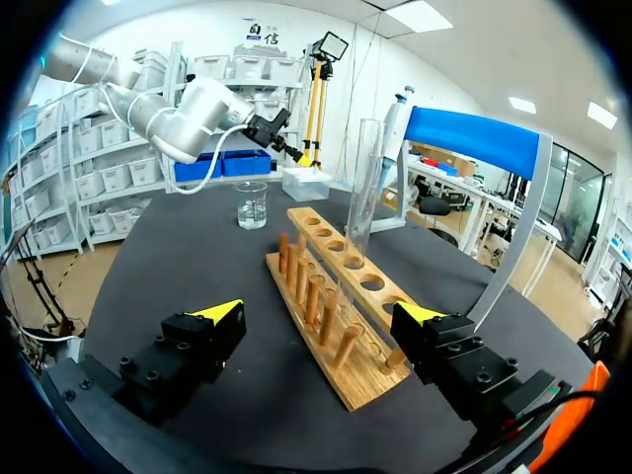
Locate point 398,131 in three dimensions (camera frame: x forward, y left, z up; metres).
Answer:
(0.297, -0.128, 0.162)

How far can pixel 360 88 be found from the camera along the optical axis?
88.90 inches

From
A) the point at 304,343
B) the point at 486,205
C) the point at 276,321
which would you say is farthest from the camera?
the point at 486,205

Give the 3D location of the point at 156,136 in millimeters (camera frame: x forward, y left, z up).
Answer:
(271, 308, 177)

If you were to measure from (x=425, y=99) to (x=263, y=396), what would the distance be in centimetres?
404.7

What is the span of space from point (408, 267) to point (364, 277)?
0.194 meters

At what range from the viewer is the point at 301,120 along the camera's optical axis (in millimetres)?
1660

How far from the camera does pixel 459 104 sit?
124.80 inches

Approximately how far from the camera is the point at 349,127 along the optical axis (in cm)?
247.4

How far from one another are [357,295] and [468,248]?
208.9cm

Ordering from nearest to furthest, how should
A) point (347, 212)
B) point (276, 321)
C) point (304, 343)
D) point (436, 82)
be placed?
point (304, 343) → point (276, 321) → point (347, 212) → point (436, 82)

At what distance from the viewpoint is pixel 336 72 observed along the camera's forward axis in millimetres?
2019

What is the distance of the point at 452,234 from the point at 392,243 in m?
1.909

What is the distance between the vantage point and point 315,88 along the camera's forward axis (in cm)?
146.0

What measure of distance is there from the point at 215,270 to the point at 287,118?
386 millimetres

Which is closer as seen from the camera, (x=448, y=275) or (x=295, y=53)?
(x=448, y=275)

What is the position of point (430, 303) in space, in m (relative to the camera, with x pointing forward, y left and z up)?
(0.255, -0.157, -0.104)

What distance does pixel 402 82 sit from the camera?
8.038 feet

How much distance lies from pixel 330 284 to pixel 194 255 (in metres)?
0.232

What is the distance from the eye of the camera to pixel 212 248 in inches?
13.01

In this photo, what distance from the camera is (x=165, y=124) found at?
0.885 ft

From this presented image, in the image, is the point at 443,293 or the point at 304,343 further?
the point at 443,293

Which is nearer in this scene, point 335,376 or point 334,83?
point 335,376
